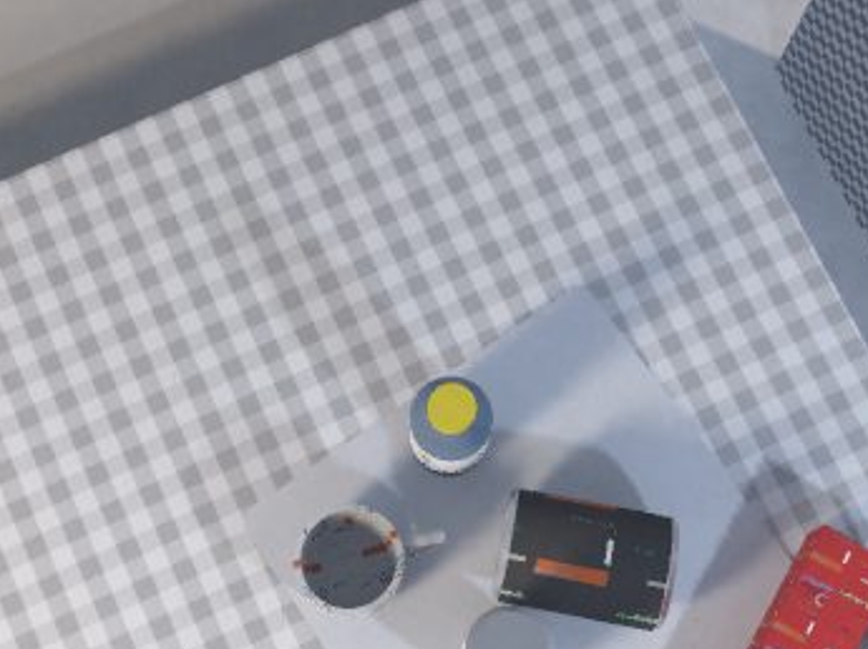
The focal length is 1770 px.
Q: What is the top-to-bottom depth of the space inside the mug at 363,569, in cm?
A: 5.5
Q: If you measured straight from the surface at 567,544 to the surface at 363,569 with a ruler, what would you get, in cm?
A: 14.8
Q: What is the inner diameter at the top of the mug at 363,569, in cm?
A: 6.1
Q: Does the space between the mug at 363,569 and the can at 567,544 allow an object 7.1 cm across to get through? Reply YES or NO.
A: NO
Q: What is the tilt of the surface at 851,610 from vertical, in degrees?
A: 90
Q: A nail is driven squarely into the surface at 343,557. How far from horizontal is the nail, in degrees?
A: 90
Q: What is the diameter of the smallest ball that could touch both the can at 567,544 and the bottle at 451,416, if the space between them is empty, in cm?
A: 3.1
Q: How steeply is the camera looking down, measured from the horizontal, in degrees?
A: 77
